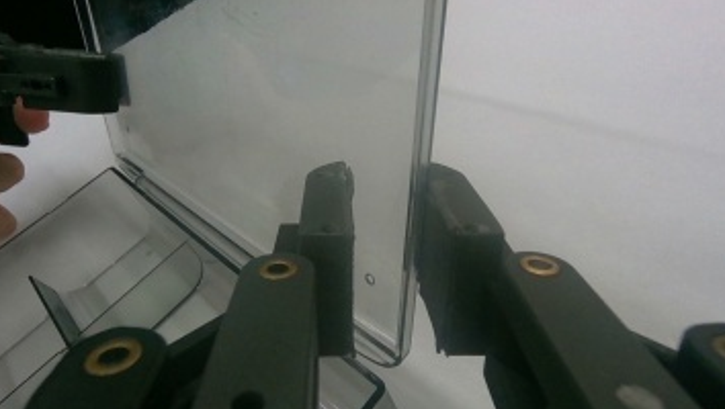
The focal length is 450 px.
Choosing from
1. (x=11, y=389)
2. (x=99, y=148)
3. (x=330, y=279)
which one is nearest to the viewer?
(x=330, y=279)

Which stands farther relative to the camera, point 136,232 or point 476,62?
point 476,62

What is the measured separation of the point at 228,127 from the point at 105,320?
12.3cm

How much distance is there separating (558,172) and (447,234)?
5.47 inches

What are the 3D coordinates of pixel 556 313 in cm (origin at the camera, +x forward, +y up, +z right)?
(6.2, -1.5, 2.7)

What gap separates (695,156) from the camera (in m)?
0.185

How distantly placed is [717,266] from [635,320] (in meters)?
0.035

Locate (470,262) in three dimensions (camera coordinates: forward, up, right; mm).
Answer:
(78, -10, 19)

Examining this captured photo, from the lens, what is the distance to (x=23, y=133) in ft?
0.714

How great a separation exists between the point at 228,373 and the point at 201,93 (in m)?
0.122

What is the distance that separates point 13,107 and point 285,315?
0.225 m

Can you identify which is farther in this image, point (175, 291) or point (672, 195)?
point (175, 291)

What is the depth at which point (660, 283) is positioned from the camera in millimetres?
153

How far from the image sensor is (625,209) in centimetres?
17.6

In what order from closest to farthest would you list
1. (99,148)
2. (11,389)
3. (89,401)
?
(89,401), (11,389), (99,148)

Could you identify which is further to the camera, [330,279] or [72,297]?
[72,297]

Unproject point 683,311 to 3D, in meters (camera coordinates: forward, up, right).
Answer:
(0.145, -0.035, 0.103)

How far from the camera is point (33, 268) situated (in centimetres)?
20.0

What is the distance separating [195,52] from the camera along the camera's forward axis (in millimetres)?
144

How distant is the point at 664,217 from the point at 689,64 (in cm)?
10.4

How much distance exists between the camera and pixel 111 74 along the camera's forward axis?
0.182 metres

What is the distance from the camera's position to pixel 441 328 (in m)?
0.084

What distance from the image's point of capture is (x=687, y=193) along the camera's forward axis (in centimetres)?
17.5
